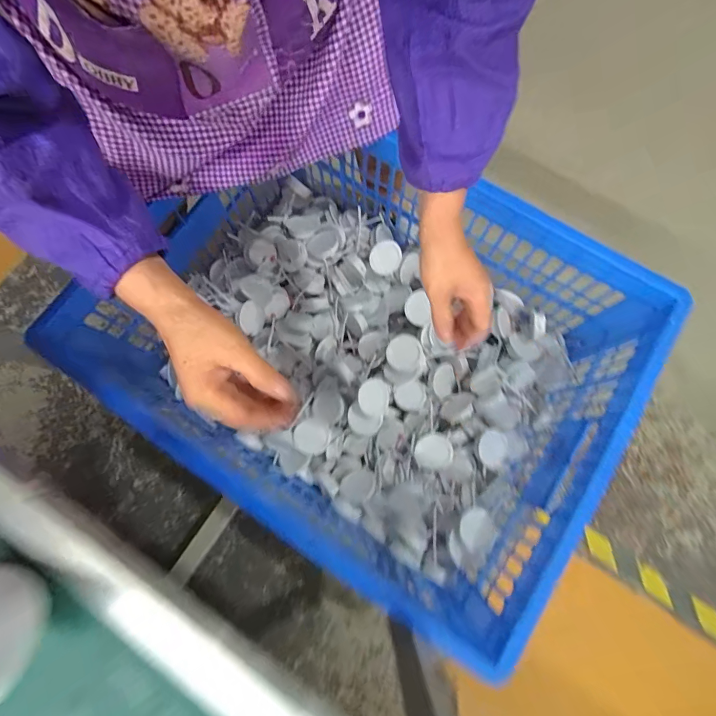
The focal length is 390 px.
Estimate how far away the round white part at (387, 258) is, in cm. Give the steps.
Opposite edges: (385, 240), (385, 276)
Actual size ~ 7.8 cm
Size in pixels = 276 - 240 = 36 px
Depth = focal length * actual size / size in pixels = 390 * 7.8 / 36 = 84.5 cm
